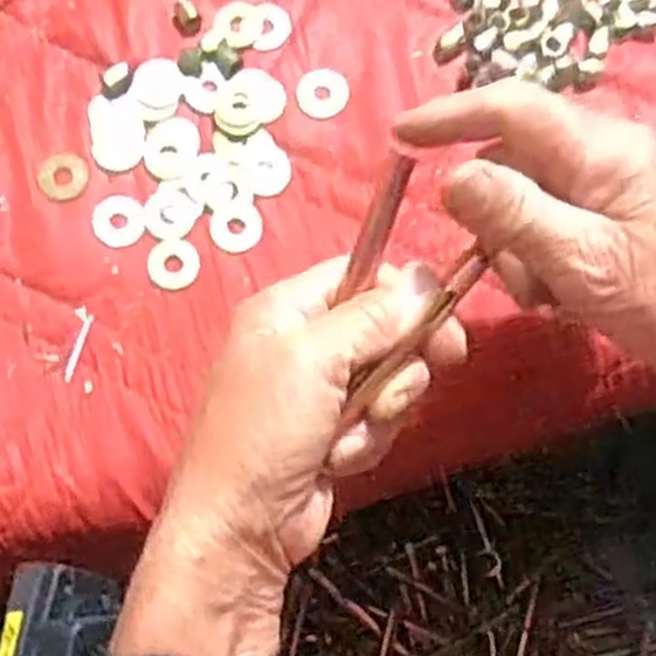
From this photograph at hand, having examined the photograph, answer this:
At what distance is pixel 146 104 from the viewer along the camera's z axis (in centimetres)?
41.9

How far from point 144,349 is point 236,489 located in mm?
129

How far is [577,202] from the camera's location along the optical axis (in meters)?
0.31

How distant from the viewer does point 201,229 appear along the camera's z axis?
40.5cm

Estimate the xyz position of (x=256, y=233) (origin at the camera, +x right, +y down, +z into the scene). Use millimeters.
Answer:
(-31, -39, 405)

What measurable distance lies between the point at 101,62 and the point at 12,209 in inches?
3.07

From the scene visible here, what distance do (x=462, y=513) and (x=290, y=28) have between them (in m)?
0.42

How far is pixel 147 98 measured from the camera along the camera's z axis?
16.50 inches

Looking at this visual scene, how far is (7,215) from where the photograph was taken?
40.4 centimetres

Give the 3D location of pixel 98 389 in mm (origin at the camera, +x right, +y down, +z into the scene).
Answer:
(-95, 27, 386)

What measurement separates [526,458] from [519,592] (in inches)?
4.19

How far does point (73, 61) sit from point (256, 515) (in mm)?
244

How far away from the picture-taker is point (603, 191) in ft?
0.99

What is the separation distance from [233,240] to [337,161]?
58 millimetres

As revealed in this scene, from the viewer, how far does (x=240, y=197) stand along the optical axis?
0.41m

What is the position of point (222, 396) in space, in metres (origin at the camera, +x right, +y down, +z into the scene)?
(-0.033, 0.022, 0.290)

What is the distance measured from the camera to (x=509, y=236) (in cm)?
30.2

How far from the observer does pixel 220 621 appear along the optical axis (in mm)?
281
